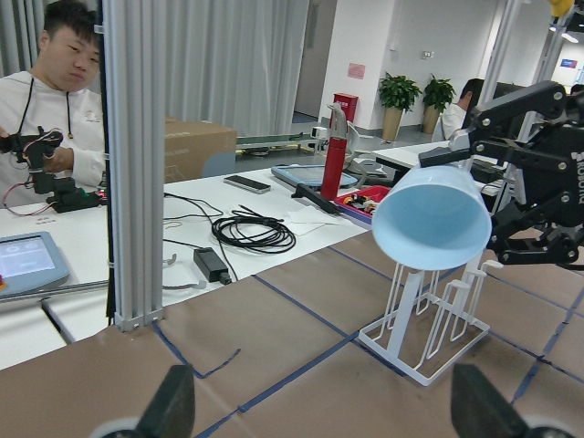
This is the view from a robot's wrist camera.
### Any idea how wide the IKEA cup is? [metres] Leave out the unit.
0.097

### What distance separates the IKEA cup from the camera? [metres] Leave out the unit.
0.387

